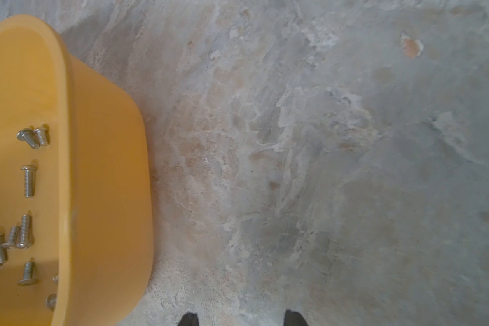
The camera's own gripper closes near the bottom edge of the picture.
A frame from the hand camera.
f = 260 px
[request] Which direction along each gripper axis, and how far, to get the fingertips on the storage box at (109, 177)?
1: left: 6.4 cm; down: 3.1 cm; forward: 4.8 cm
2: left: 6.4 cm; up: 3.1 cm; forward: 4.8 cm
3: right: 6.4 cm; down: 3.1 cm; forward: 4.8 cm
4: right: 6.4 cm; up: 3.1 cm; forward: 4.8 cm
[reply] 2
